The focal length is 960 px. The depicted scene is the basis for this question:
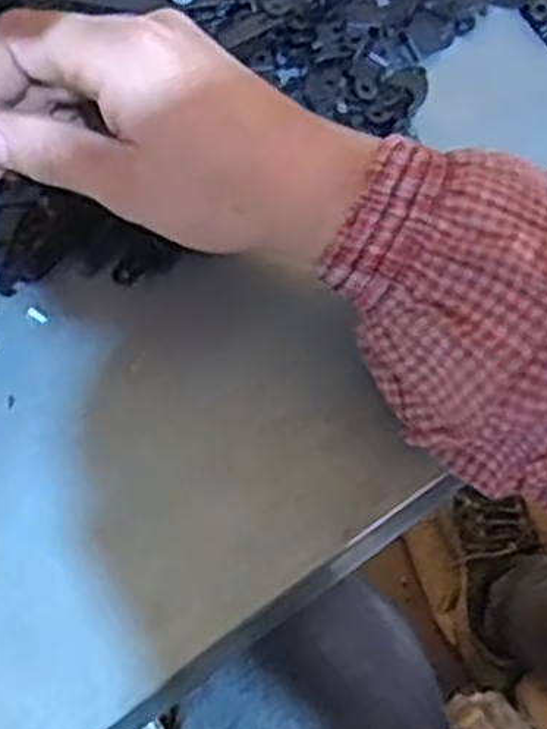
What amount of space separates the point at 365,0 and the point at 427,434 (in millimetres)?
220

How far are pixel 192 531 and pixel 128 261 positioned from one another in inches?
4.46

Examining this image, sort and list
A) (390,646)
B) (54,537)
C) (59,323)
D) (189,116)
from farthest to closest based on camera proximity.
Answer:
(390,646) > (59,323) > (54,537) > (189,116)

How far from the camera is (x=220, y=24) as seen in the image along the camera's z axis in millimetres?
423

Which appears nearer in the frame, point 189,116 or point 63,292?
point 189,116

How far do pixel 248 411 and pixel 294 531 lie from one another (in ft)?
0.155

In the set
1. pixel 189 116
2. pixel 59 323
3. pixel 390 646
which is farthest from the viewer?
pixel 390 646

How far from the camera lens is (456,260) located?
29.0 centimetres

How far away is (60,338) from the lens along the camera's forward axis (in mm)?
361

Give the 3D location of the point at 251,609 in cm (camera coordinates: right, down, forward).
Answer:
(-0.7, 8.0, 31.4)

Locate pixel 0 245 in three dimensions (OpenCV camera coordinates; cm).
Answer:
(-10.6, -4.6, 37.5)

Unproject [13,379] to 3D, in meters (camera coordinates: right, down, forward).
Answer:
(-0.095, 0.006, 0.353)

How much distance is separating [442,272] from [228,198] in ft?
0.228

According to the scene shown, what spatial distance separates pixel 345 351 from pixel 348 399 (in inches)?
0.73

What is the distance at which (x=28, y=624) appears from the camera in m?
0.307

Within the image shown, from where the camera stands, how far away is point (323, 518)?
0.329 m

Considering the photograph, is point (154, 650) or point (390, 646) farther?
point (390, 646)

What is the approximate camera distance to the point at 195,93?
29.1cm

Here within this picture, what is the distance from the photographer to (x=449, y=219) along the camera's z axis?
0.293m

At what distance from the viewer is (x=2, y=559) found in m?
0.318

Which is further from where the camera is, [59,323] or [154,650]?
[59,323]

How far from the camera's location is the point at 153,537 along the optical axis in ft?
1.061

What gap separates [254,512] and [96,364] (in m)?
0.082
